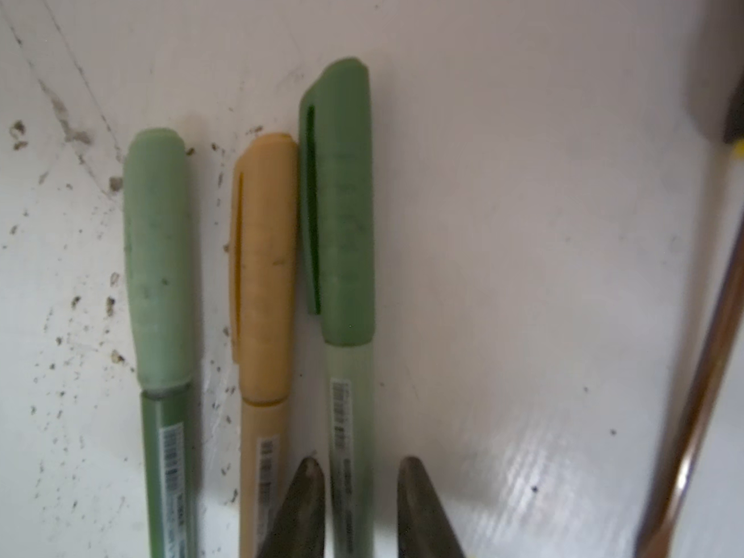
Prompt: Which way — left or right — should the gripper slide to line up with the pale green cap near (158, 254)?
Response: Left

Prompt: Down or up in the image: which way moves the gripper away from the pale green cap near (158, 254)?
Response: Down

